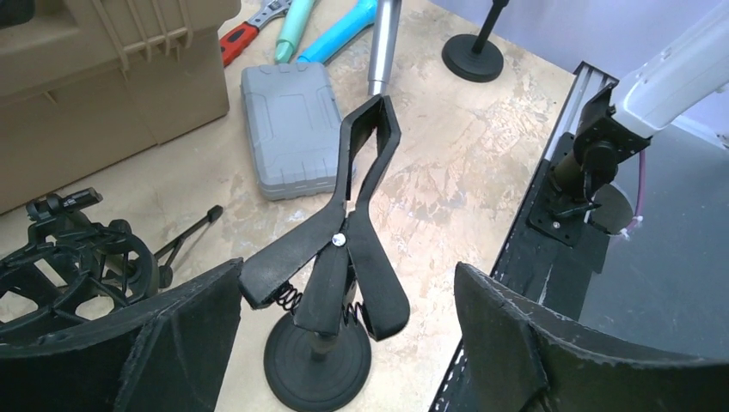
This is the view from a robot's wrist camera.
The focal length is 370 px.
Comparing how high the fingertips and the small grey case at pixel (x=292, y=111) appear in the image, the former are lower.
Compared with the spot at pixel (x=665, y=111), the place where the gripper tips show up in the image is lower.
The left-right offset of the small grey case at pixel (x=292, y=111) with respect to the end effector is 9.1 cm to the left.
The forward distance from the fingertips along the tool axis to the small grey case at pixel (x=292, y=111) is 33.0 cm.
